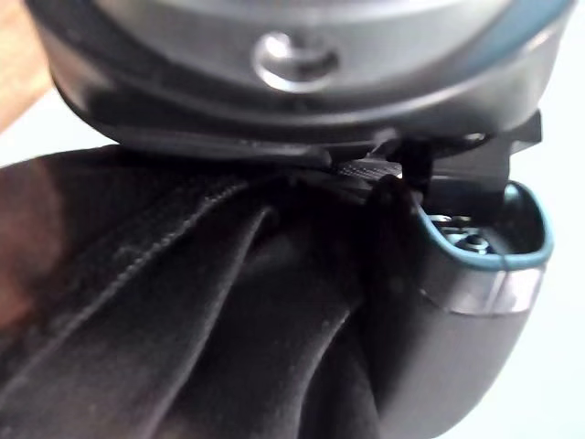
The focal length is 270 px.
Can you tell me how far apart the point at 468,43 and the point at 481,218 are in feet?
0.126

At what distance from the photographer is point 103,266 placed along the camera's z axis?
0.174 feet

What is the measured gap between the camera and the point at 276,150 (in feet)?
0.206

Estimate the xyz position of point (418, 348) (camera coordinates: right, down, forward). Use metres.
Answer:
(0.026, 0.026, 0.063)

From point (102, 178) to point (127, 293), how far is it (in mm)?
27

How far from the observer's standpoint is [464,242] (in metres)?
0.061

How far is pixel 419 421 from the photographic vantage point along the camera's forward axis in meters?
0.074

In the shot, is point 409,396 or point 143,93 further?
point 409,396

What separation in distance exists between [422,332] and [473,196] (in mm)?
33

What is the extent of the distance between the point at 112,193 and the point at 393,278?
0.221ft

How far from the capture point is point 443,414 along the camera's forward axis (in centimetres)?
7.4

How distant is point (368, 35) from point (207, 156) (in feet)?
0.139

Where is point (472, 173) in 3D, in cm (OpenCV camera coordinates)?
(3.7, -1.4, 6.0)

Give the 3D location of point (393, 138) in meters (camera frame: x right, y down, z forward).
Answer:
(0.019, -0.021, 0.058)

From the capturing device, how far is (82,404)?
0.142 feet

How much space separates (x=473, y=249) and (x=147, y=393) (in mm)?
70

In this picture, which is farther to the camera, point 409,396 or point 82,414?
point 409,396

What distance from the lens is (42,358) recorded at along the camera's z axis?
1.70 inches

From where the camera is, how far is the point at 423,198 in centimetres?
6.6

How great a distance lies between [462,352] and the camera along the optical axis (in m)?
0.063

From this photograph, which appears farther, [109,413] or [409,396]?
[409,396]
